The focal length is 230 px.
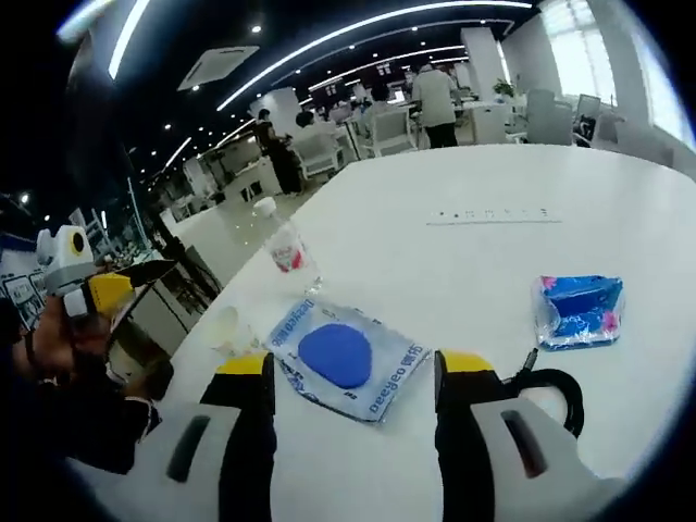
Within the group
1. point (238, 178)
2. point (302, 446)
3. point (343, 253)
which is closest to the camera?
point (302, 446)

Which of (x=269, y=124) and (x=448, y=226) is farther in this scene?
(x=269, y=124)

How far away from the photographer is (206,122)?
3801 mm

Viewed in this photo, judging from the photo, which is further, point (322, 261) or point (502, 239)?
point (322, 261)

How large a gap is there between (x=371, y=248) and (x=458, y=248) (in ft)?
0.531

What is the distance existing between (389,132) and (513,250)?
2.212 metres

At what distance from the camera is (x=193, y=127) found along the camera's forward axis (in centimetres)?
364.5

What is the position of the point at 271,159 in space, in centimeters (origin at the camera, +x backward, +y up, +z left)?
(-317.3, 149.1, 123.5)

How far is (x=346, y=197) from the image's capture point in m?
0.698

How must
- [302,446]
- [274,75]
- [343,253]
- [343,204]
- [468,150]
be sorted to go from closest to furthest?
[302,446] < [343,253] < [343,204] < [468,150] < [274,75]

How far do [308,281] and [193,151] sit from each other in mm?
5632

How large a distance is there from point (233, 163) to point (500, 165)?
5.502 metres

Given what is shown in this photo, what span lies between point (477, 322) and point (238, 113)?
19.319 ft

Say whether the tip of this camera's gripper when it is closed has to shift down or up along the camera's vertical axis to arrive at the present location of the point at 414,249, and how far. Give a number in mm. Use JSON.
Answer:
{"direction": "up", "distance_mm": 66}

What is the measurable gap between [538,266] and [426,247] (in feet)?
0.643

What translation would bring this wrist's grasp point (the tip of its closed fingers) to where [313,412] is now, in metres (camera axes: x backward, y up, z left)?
(-0.088, -0.124, 0.054)

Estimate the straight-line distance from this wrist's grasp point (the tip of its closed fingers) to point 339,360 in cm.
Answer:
14.4

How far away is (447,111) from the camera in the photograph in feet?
6.557

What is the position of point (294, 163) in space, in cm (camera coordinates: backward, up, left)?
(-312.4, 136.1, 84.4)

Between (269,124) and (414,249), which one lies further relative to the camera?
(269,124)

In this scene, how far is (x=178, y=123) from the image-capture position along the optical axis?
3.157 m

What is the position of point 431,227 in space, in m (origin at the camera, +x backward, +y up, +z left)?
(-0.423, 0.054, -0.154)

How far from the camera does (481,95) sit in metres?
3.297

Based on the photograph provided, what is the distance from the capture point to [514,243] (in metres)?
0.310

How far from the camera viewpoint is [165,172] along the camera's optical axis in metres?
3.655

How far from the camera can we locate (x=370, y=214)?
0.547 metres

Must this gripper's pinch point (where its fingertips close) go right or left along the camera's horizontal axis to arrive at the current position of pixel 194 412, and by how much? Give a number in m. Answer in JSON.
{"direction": "left", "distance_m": 0.062}
